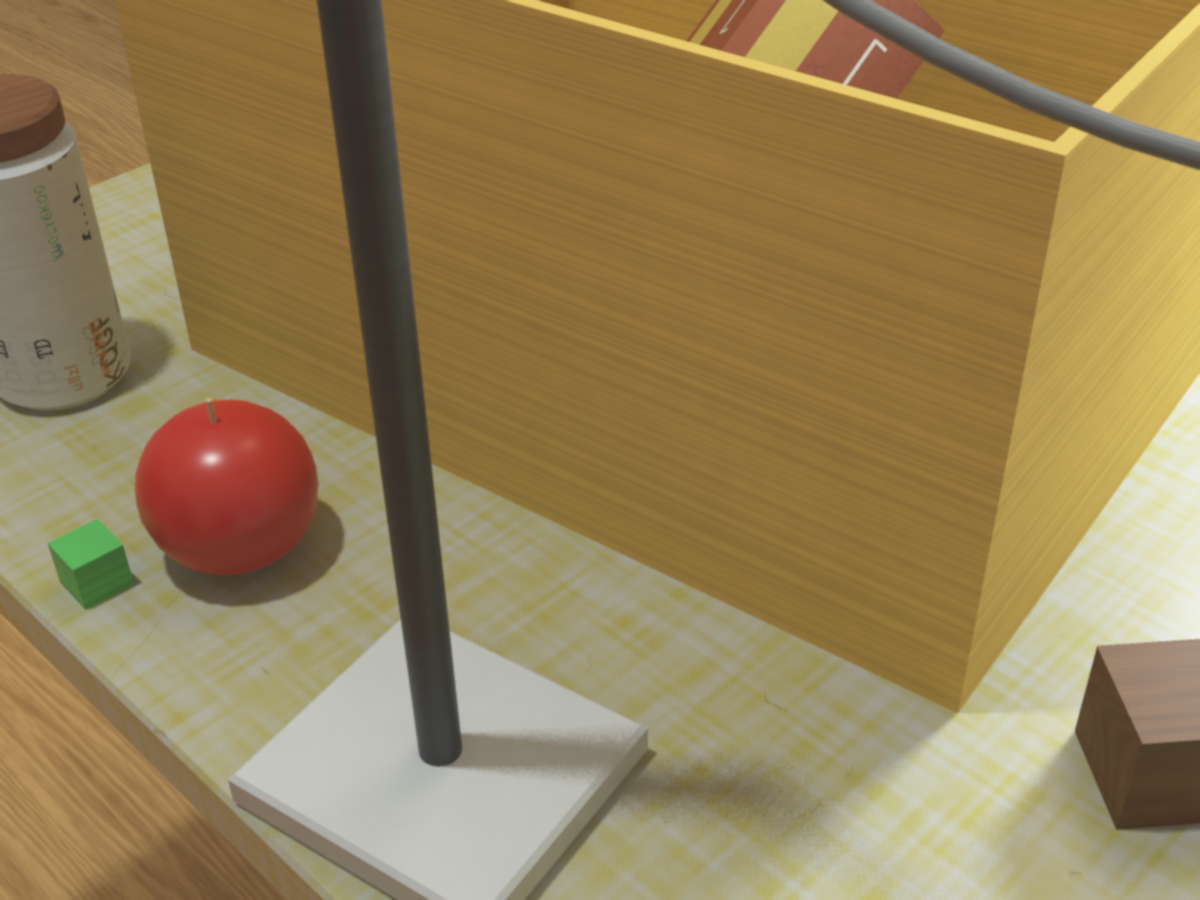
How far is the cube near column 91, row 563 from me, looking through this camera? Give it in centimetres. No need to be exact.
58cm
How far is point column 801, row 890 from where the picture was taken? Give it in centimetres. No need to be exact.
49cm
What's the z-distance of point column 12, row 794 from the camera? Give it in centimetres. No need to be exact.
128cm
